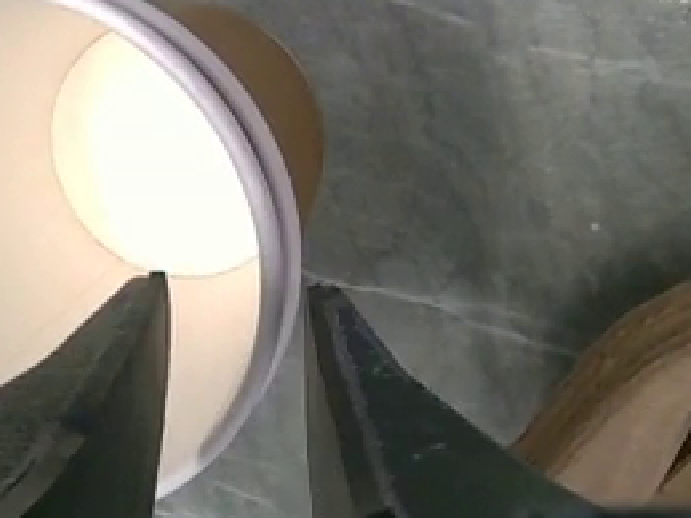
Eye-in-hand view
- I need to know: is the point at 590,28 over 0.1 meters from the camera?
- yes
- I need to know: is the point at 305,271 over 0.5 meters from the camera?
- no
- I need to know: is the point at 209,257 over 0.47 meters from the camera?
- no
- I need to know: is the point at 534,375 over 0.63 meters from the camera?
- no
